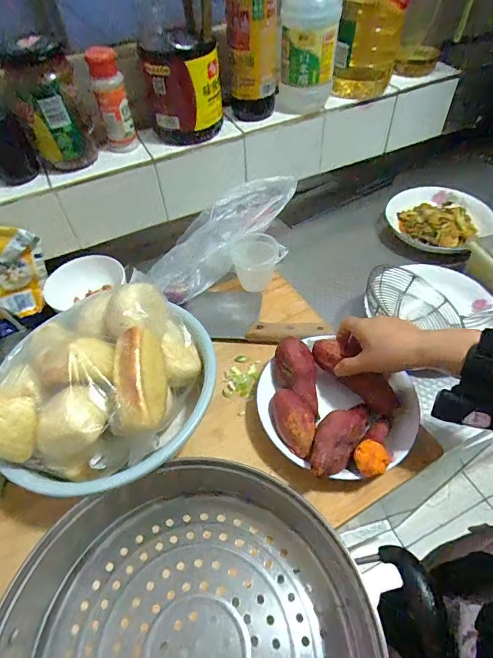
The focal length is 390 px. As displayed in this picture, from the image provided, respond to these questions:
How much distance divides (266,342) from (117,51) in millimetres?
444

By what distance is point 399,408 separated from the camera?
0.467 metres

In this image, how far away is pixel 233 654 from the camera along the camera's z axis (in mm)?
356

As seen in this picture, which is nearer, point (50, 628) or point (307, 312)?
point (50, 628)

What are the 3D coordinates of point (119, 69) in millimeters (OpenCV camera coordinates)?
(-175, -358, 543)

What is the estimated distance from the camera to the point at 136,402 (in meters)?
0.374

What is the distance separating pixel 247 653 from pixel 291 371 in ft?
0.948

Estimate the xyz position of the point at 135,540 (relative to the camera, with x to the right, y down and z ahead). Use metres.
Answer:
(-0.122, 0.233, 0.421)

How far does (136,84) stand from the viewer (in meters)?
0.555

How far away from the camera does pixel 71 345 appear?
15.22 inches

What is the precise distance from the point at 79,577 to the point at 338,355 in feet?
1.246

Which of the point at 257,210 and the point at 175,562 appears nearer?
the point at 175,562

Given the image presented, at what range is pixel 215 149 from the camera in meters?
0.624

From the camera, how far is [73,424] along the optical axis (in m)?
0.362

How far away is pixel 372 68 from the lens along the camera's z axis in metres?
0.663

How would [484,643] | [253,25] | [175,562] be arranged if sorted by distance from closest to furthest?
1. [484,643]
2. [175,562]
3. [253,25]

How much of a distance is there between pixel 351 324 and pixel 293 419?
134 millimetres

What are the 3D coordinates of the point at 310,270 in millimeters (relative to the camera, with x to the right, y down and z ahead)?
(144, -131, 884)

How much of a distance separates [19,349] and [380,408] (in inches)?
16.97

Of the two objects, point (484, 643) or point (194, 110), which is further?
point (194, 110)

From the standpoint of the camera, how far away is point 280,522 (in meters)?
0.422

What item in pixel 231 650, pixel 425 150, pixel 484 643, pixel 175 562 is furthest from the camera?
pixel 425 150

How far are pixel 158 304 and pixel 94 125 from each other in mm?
308
